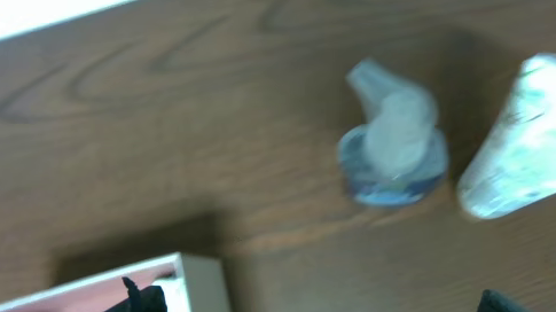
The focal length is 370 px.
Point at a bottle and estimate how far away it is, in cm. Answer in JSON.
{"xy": [391, 150], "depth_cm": 22.3}
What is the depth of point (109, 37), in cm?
44.9
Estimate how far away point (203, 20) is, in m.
0.441
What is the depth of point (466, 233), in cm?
34.8
